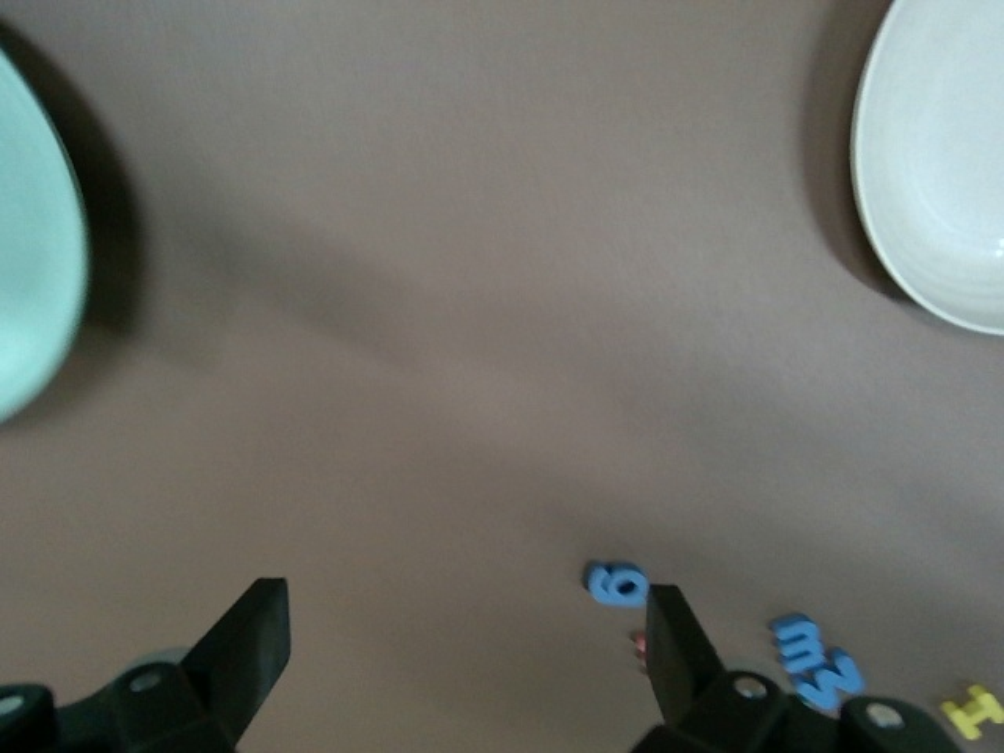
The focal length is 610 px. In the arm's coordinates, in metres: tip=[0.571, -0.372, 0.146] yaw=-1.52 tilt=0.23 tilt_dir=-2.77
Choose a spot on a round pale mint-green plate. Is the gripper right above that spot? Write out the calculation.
Round pale mint-green plate: at (43, 228)
Going straight down, the gripper lands at: (463, 416)
Gap right in the image ≈ -0.176 m
Gap up in the image ≈ 0.097 m
Image right, in the arm's axes = (cos(yaw), sin(yaw)) = (cos(-1.52), sin(-1.52)) = (0.051, -0.999)
Image up, in the arm's axes = (-sin(yaw), cos(yaw)) = (0.999, 0.051)
Move = gap right · image right + gap up · image up = -0.176 · (0.051, -0.999) + 0.097 · (0.999, 0.051) = (0.088, 0.181) m
Target = tip + move = (0.571, -0.372) + (0.088, 0.181) = (0.659, -0.191) m
Length of the move = √(0.088² + 0.181²) = 0.201 m
Lined up (within 0.02 m)? 0.201 ≥ 0.02, so no
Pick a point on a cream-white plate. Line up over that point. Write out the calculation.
Cream-white plate: at (929, 113)
Going straight down, the gripper lands at: (463, 416)
Gap right in the image ≈ 0.215 m
Gap up in the image ≈ 0.139 m
Image right, in the arm's axes = (cos(yaw), sin(yaw)) = (cos(-1.52), sin(-1.52)) = (0.051, -0.999)
Image up, in the arm's axes = (-sin(yaw), cos(yaw)) = (0.999, 0.051)
Move = gap right · image right + gap up · image up = 0.215 · (0.051, -0.999) + 0.139 · (0.999, 0.051) = (0.150, -0.208) m
Target = tip + move = (0.571, -0.372) + (0.150, -0.208) = (0.721, -0.580) m
Length of the move = √(0.150² + (-0.208)²) = 0.256 m
Lined up before the move (within 0.02 m)? 0.256 ≥ 0.02, so no
